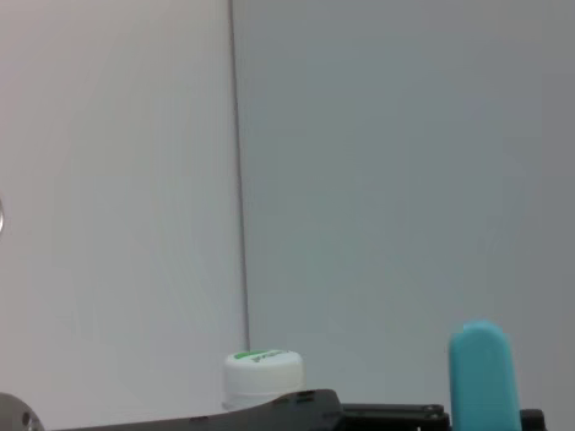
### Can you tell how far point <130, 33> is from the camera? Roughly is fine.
Somewhere near 75 cm.

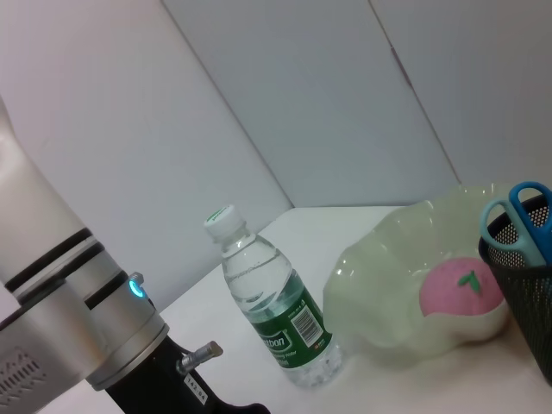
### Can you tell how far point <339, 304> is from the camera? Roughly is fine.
Somewhere near 49 cm.

